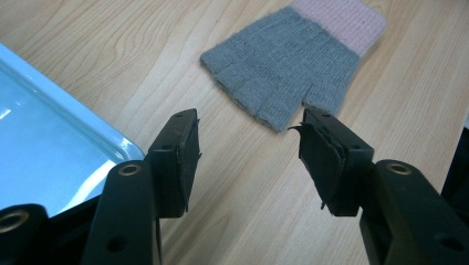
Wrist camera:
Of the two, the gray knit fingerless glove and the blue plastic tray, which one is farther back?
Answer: the gray knit fingerless glove
